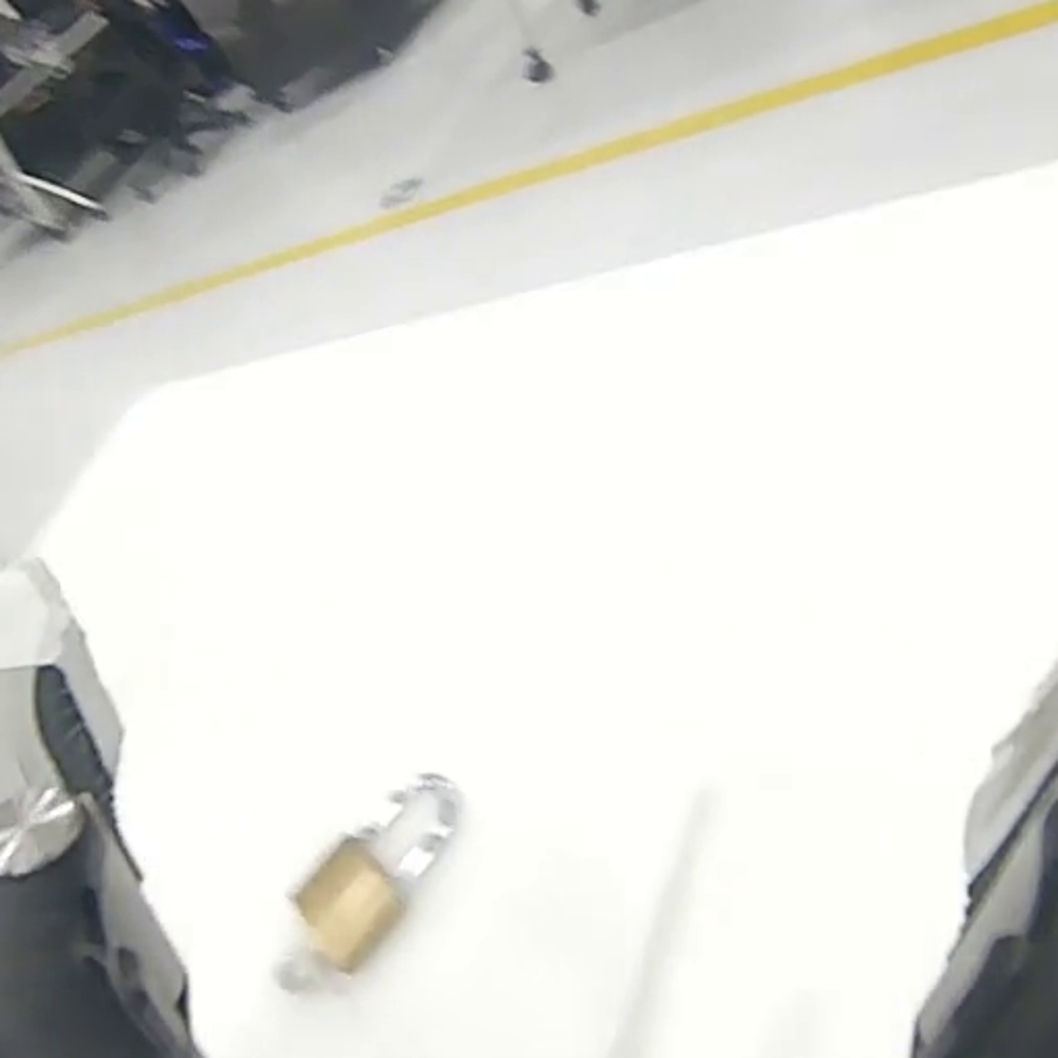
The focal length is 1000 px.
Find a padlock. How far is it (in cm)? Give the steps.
Position in the image: (350, 903)
Opposite edges: (282, 980), (452, 786)
Size in the image = sqrt((452 - 282)**2 + (980 - 786)**2) = 258 px
Physical size ~ 9.8 cm
Depth = focal length * physical size / size in the image = 1000 * 9.8 / 258 = 38.0 cm
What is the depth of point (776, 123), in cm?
203.5
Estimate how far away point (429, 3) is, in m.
4.328
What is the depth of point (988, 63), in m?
1.788
